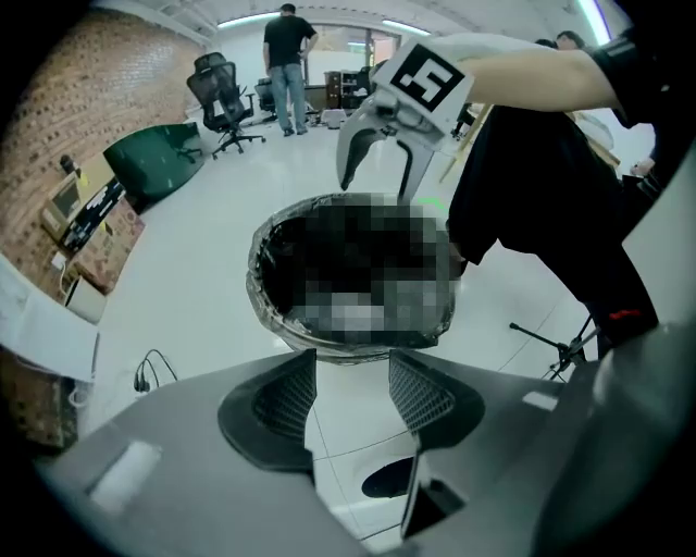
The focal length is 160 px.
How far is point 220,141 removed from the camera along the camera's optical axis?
1354mm

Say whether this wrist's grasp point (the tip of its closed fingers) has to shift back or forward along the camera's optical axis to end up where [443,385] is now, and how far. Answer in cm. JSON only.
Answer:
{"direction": "back", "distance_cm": 6.0}

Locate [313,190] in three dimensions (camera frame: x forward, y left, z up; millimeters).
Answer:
(858, 204, 464)

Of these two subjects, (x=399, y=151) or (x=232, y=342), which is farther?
(x=399, y=151)

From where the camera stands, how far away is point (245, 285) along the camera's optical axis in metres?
0.509

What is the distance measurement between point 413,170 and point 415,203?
0.756 m

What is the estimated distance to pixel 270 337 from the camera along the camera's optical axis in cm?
41.9

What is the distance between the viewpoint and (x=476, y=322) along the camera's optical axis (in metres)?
0.459

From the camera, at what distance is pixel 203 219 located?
0.723 meters

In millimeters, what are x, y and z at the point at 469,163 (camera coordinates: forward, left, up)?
(290, -278, 255)

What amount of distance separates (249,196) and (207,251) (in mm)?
438

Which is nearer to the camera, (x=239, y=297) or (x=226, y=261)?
(x=239, y=297)

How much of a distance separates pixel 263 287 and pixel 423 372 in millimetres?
179

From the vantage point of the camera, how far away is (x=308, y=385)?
0.271 ft

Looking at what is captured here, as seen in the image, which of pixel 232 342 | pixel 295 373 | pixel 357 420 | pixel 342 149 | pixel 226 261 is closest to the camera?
pixel 295 373

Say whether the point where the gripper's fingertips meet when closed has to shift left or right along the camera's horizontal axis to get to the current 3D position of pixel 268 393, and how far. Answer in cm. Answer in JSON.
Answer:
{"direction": "left", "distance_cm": 3.9}

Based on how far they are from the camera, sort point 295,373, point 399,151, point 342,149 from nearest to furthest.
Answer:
1. point 295,373
2. point 342,149
3. point 399,151

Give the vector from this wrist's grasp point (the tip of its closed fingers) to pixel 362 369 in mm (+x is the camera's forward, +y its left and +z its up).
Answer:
(276, -25, -195)

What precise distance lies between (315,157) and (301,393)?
1.548 meters

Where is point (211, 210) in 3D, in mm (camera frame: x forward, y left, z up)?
(766, 818, 371)

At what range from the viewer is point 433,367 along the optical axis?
0.063 metres

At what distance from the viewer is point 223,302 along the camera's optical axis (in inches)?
18.36

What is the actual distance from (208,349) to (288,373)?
1.772ft

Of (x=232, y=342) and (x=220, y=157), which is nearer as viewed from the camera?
(x=232, y=342)

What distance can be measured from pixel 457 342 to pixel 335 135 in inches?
94.02

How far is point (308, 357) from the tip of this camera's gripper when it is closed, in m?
0.040

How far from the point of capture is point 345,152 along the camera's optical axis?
192mm
